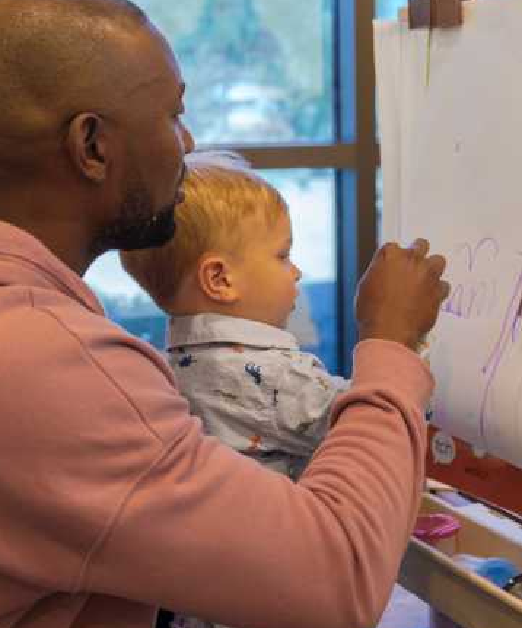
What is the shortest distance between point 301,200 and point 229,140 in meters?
0.27

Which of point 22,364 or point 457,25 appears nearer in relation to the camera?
point 22,364

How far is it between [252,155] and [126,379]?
188cm

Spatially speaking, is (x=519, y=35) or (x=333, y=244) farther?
(x=333, y=244)

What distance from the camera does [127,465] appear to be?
0.74 meters

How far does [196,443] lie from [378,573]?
18 centimetres

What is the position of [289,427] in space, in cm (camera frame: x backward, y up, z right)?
(-110, -12, 3)

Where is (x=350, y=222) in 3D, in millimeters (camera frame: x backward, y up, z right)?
(-2799, 253, 247)

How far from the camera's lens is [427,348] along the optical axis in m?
1.27

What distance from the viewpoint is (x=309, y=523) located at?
782 millimetres

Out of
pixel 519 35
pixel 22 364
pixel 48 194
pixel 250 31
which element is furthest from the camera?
pixel 250 31

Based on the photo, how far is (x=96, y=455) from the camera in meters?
0.73

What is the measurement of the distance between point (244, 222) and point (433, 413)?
0.36 m

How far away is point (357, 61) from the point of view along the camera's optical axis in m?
2.67

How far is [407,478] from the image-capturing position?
0.85 meters

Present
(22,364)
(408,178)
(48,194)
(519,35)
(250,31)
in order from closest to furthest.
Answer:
(22,364)
(48,194)
(519,35)
(408,178)
(250,31)

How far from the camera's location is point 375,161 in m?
2.72

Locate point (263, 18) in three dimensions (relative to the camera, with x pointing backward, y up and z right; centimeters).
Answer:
(-277, 81, 1)

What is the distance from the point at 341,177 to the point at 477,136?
65.7 inches

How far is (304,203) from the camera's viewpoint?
284cm

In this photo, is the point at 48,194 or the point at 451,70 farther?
the point at 451,70

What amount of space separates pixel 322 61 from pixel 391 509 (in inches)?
86.3

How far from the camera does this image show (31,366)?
2.35ft
